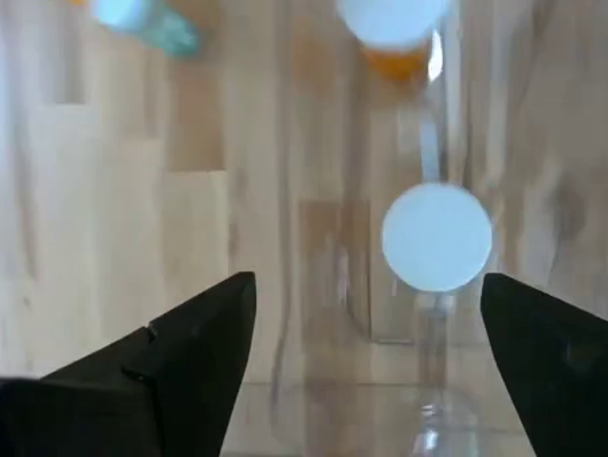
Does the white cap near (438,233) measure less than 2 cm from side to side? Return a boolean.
False
